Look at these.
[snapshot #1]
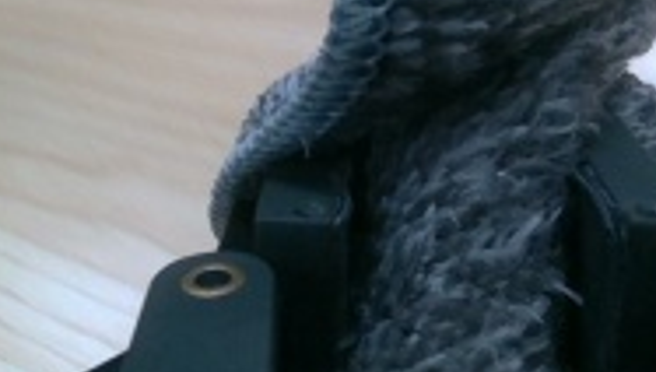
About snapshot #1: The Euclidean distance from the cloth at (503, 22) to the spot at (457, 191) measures 2 centimetres.
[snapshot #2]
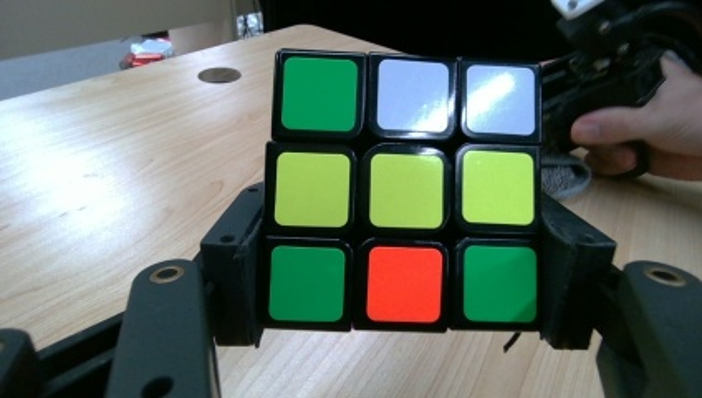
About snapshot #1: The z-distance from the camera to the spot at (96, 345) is 20 centimetres.
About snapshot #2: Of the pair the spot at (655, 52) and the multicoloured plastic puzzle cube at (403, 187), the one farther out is the spot at (655, 52).
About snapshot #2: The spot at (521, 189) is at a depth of 8 centimetres.
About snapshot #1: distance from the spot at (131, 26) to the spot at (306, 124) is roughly 21 centimetres
